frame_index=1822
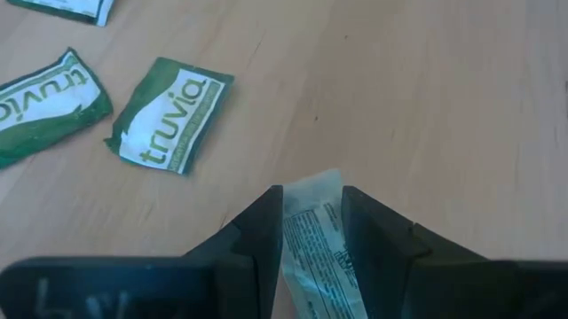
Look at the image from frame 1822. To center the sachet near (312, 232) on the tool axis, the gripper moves 0.0 cm right and 0.6 cm down.
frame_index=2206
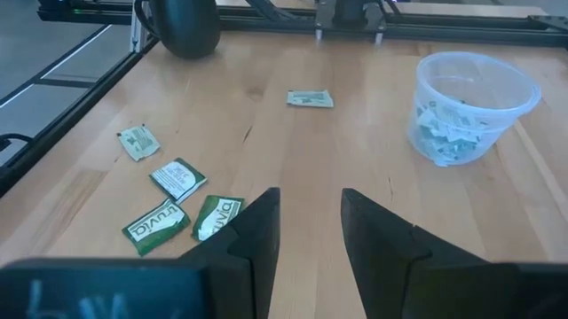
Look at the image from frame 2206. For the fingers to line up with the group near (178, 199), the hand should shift 11.4 cm left.
